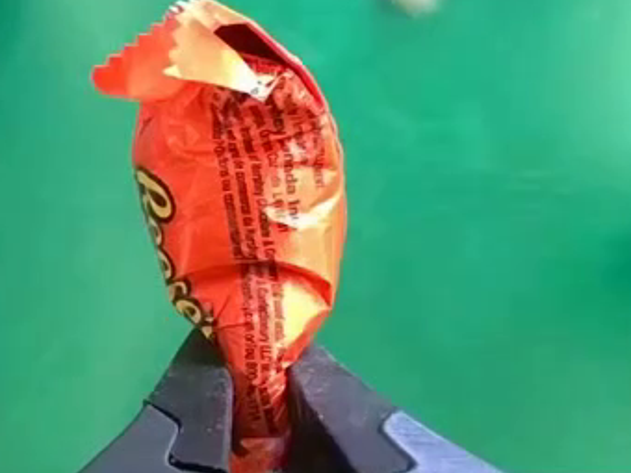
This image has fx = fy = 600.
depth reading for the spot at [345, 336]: 31 centimetres
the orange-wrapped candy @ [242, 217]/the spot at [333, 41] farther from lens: the spot at [333, 41]
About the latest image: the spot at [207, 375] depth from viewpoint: 8 centimetres
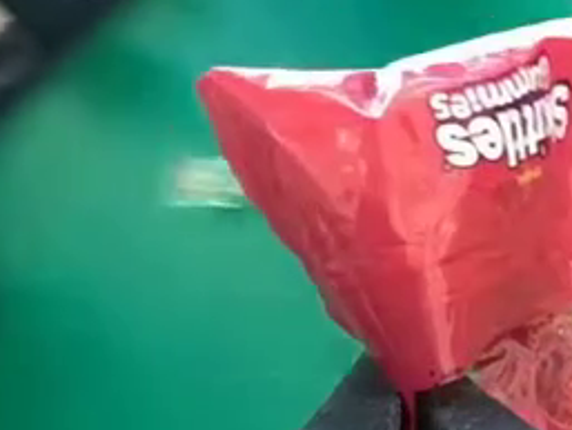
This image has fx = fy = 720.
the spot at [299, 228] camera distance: 9 centimetres
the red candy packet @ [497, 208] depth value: 10 centimetres
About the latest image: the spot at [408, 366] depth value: 9 centimetres
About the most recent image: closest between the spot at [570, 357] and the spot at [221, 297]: the spot at [570, 357]
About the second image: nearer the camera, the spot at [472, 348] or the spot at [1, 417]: the spot at [472, 348]
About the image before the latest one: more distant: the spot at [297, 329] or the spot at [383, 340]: the spot at [383, 340]
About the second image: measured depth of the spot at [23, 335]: 50 centimetres
